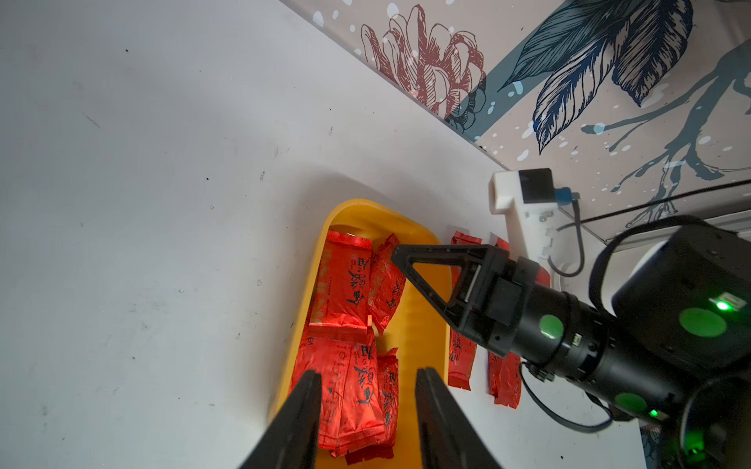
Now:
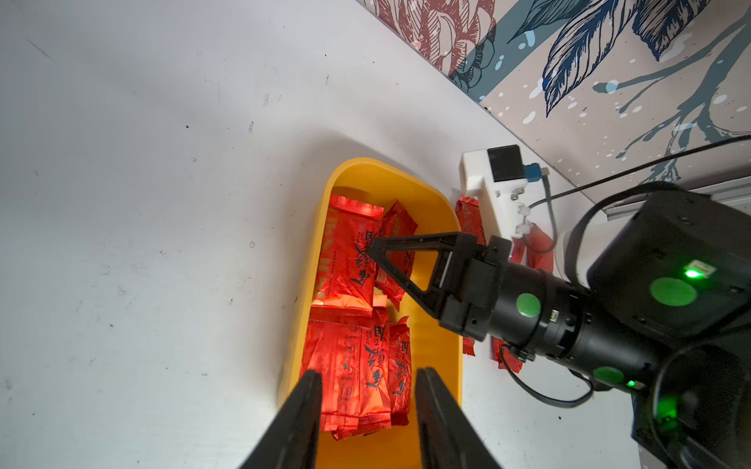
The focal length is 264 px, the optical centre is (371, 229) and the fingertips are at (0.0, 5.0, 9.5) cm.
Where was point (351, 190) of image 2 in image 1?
[347, 227]
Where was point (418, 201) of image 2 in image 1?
[410, 236]
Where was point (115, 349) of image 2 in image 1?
[135, 379]
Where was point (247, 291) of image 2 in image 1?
[252, 326]
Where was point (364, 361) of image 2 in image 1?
[354, 381]
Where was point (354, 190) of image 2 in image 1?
[350, 227]
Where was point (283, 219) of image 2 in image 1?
[287, 259]
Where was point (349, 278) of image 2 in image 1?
[345, 299]
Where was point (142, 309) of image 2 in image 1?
[160, 343]
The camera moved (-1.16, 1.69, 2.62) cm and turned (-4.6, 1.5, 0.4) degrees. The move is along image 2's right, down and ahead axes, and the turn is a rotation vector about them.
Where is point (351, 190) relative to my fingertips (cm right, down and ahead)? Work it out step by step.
In image 1: (347, 227)
Lens distortion: small, but non-square pixels can throw off triangulation
Estimated depth: about 28.1 cm
Right of the camera: about -2.1 cm
Down from the camera: about -3.9 cm
From the fingertips = (right, down, depth) - fingertips = (-2.1, -3.9, 28.1) - (0.0, 5.0, 9.5) = (-2.1, -8.9, 18.6) cm
Between the fingers? no
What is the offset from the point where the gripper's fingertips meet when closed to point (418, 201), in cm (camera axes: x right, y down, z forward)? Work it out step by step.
In image 1: (410, 236)
Lens distortion: small, but non-square pixels can throw off triangulation
Estimated depth: about 29.6 cm
Right of the camera: about 5.3 cm
Down from the camera: about -2.9 cm
From the fingertips = (right, down, depth) - fingertips = (5.3, -2.9, 29.6) - (0.0, 5.0, 9.5) = (5.3, -7.9, 20.1) cm
Between the fingers? no
